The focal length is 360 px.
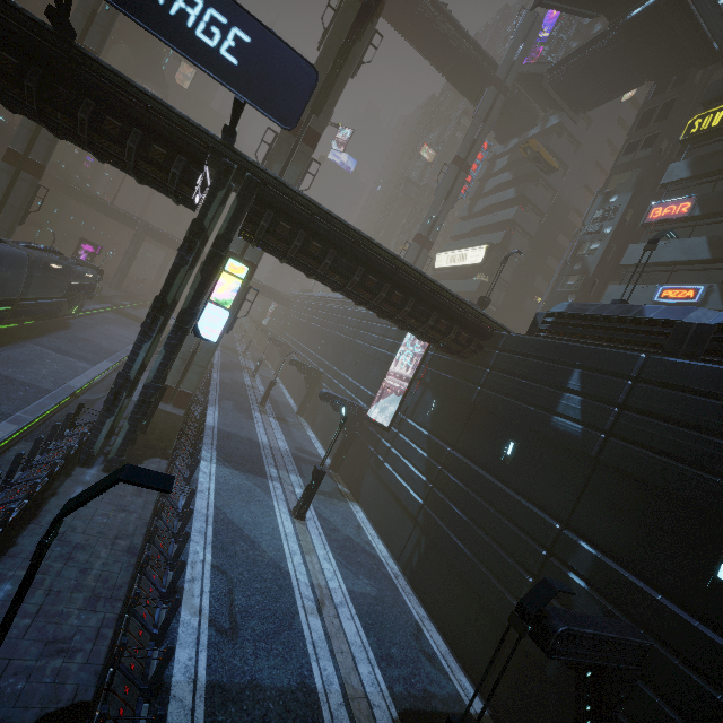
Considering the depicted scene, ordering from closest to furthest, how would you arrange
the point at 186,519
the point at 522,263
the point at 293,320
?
the point at 186,519 < the point at 522,263 < the point at 293,320

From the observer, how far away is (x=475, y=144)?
3800 centimetres

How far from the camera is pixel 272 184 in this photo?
518 inches

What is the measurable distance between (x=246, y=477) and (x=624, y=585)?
50.1ft

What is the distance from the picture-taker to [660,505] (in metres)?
9.59

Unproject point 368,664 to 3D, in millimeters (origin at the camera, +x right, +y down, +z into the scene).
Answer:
(213, 8810, 10500)

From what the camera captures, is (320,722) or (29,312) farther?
(29,312)

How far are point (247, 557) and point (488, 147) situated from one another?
56808 millimetres

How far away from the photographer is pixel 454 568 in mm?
14133

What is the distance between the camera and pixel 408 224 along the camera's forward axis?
2655 inches

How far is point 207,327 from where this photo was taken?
13.5 m

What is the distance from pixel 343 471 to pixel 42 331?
25.3m

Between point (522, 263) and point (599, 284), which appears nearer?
point (599, 284)

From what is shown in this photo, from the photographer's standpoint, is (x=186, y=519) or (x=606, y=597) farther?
(x=186, y=519)

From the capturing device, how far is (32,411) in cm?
1538

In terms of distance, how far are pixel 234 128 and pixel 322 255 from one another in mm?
4896

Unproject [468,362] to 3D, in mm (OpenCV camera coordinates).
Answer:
(5477, 29, 18547)

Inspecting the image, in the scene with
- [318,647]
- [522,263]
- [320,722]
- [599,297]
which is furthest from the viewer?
[522,263]

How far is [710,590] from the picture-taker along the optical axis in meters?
8.20

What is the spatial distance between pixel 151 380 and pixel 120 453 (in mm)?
2955

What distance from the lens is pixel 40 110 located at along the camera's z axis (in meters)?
10.9

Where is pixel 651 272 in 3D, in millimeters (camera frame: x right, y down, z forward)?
(18110, -5543, 22594)

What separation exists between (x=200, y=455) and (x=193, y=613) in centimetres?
947
